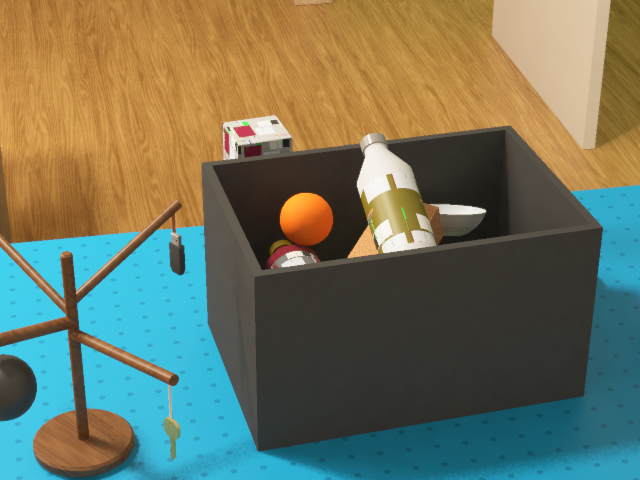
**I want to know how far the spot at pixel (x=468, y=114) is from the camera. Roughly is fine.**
Around 4.1 m

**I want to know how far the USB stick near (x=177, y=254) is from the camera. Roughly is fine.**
Around 1.6 m

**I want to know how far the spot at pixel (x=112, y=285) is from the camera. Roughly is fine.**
Around 1.9 m

